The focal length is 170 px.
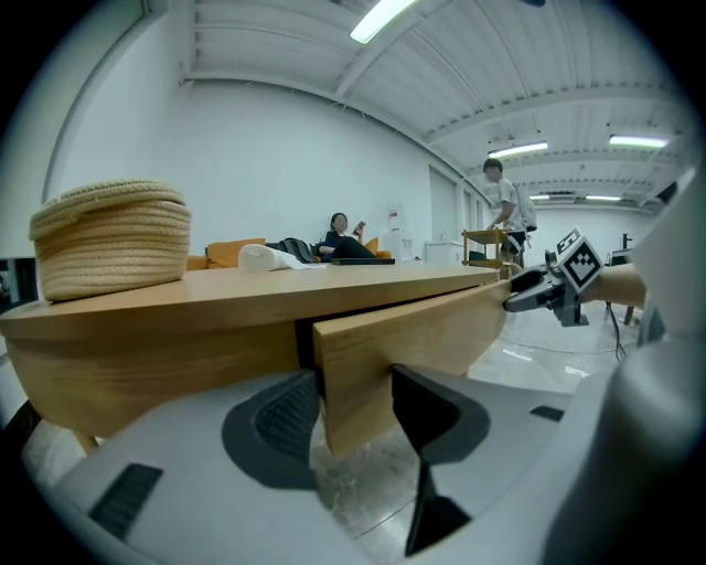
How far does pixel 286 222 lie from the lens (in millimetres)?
1633

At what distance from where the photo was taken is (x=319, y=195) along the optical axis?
5.861ft

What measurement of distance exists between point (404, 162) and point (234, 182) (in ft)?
8.495

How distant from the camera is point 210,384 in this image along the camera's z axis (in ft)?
0.265

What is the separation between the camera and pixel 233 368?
8.9 cm

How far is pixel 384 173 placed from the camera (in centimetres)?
222.8

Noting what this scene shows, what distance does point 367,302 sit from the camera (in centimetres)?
9.9

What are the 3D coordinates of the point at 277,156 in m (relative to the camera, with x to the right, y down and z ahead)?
(-0.828, -1.405, 1.461)

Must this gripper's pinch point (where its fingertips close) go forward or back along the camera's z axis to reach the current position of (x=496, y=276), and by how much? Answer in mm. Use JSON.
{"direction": "forward", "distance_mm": 115}

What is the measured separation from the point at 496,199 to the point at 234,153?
277.40 inches

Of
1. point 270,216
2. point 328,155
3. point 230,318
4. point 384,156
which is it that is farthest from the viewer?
point 384,156

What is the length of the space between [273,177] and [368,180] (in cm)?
127.9

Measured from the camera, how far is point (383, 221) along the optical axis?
2309 mm

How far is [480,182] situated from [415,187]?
3199 mm

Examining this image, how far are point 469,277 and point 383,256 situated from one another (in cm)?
144.1

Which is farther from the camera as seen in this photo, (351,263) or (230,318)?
(351,263)

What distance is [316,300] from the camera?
0.083 m

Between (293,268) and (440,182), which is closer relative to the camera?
(293,268)

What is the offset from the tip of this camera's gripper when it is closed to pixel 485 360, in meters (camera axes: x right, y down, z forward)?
(0.636, 0.316, 0.530)

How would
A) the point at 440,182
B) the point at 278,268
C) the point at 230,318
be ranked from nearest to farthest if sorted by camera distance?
the point at 230,318 < the point at 278,268 < the point at 440,182

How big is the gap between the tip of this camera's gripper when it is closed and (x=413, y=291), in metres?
0.059

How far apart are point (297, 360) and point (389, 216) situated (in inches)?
96.59

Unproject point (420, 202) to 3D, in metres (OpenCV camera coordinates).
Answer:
(1.223, -1.485, 2.713)

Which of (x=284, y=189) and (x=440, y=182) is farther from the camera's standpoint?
(x=440, y=182)

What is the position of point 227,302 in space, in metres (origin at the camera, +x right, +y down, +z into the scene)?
(-0.056, 0.008, 0.063)

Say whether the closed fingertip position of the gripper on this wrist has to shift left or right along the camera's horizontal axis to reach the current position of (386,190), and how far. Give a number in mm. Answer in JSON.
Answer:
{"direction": "right", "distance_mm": 494}

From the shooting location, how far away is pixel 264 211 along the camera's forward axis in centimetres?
149.8
